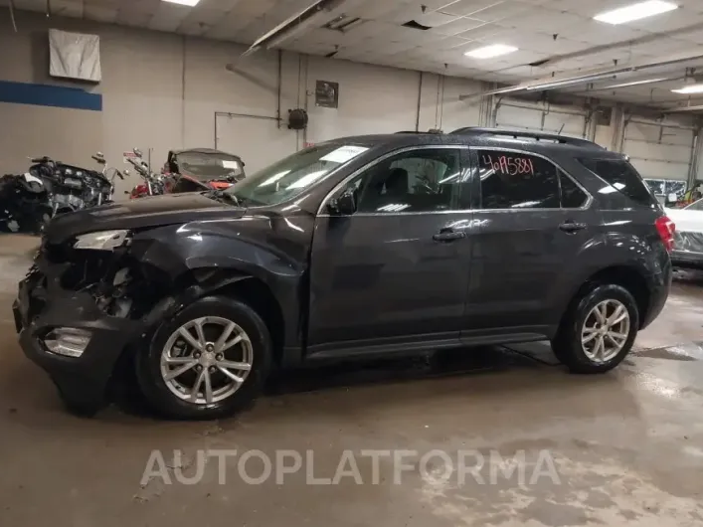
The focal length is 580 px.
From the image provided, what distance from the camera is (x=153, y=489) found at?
7.98 feet

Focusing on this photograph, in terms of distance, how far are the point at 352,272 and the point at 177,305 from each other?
0.95 metres

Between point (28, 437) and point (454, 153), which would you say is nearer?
point (28, 437)

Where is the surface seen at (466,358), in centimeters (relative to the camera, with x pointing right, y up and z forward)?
(88, -72, 440)

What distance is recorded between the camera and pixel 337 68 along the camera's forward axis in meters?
13.6

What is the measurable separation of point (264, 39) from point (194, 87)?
2.61m

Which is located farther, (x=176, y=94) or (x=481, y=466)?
(x=176, y=94)

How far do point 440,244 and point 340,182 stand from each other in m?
0.71

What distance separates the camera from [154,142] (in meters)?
12.0

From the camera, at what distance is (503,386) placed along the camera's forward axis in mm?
3917

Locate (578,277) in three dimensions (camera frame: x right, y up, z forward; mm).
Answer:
(1537, -98, 3927)

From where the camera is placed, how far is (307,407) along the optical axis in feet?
11.0

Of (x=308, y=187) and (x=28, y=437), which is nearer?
(x=28, y=437)

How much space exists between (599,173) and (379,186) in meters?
1.74

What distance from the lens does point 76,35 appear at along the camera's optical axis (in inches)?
428

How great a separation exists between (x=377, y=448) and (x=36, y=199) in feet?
27.4

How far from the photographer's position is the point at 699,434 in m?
3.39

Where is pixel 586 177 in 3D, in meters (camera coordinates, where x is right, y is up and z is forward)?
(1.63, 0.60, 4.03)

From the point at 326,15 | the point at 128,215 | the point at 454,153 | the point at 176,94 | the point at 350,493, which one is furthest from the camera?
the point at 176,94

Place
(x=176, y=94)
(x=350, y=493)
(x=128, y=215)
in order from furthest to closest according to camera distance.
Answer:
(x=176, y=94)
(x=128, y=215)
(x=350, y=493)

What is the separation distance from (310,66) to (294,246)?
11101mm

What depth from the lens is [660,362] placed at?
471 centimetres

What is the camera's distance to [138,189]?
359 inches
